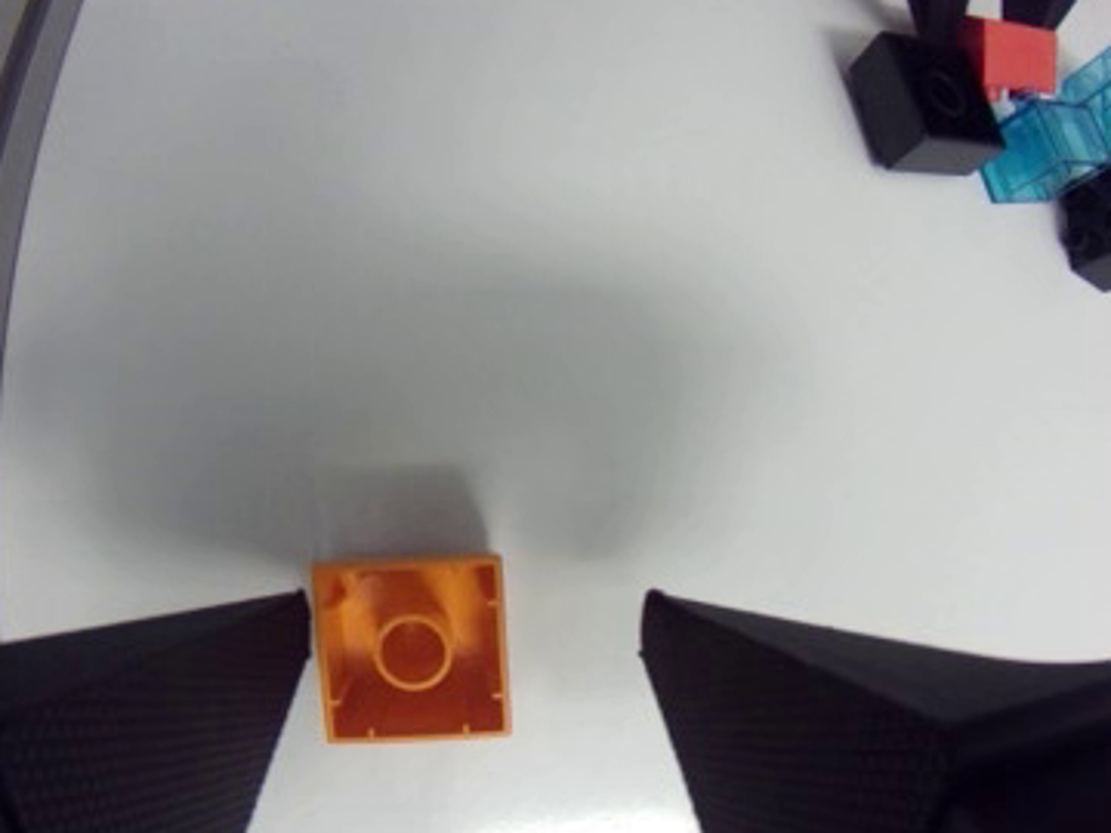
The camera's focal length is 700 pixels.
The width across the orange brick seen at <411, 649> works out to 3.2 cm.
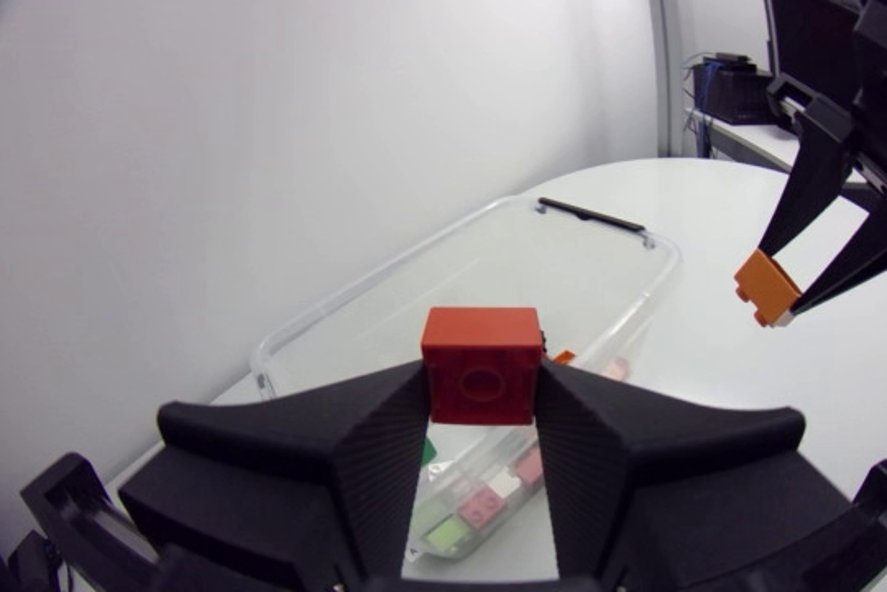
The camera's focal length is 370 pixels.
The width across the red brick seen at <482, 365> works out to 2.9 cm.
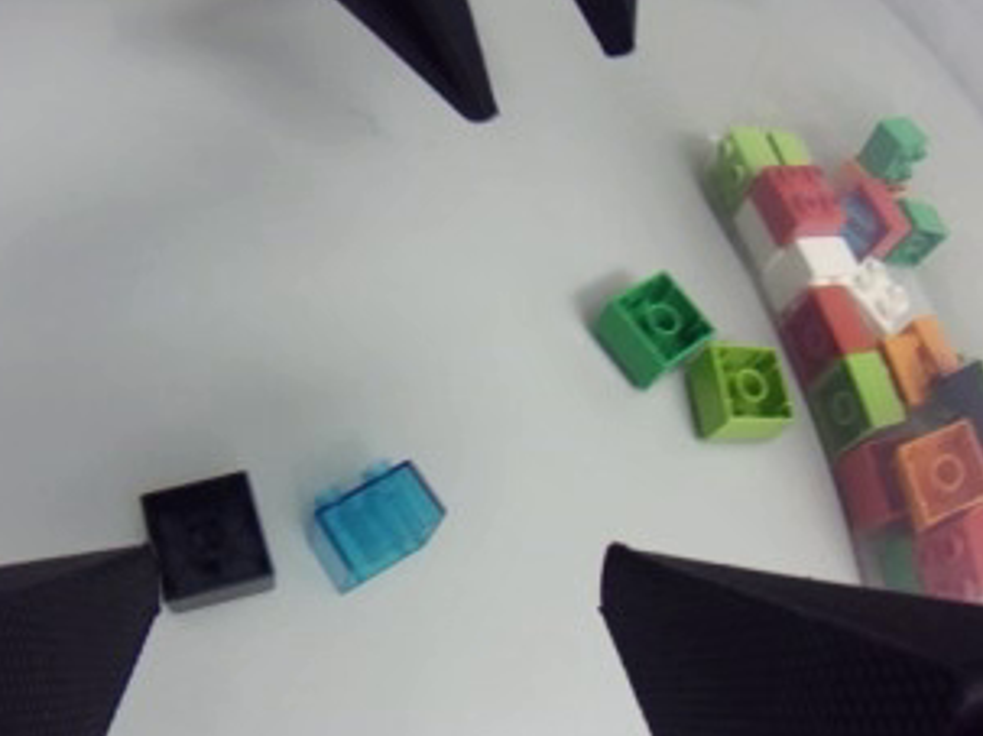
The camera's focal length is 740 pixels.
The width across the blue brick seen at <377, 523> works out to 2.4 cm.
